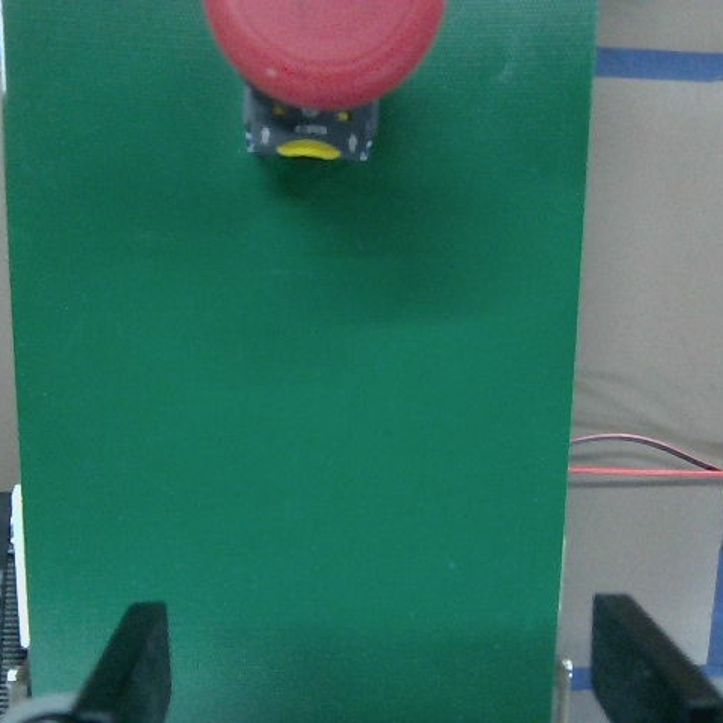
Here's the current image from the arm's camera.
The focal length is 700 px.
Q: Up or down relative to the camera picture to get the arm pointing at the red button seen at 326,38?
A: Up.
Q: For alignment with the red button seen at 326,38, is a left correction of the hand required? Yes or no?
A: Yes.
